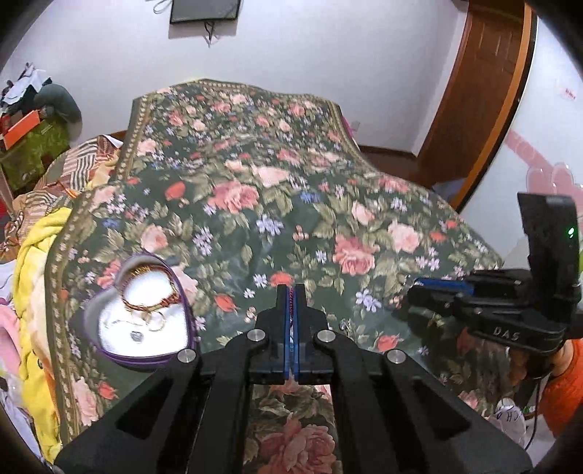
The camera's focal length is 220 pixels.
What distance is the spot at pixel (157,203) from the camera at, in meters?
~0.240 m
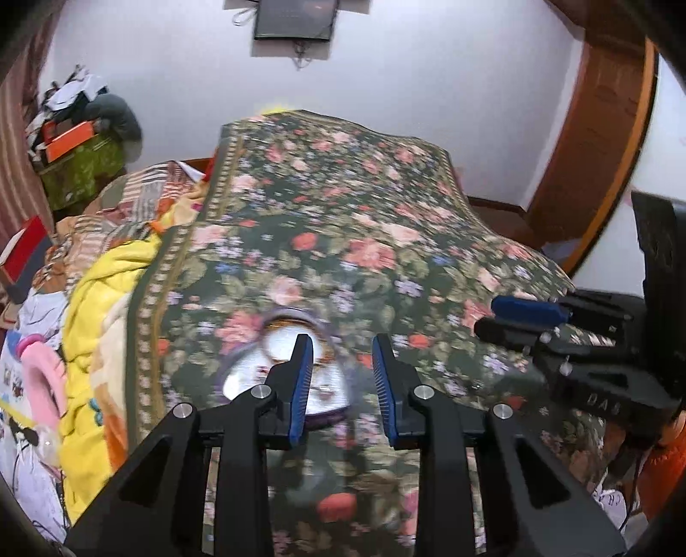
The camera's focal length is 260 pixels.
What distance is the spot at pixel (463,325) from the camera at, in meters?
~0.280 m
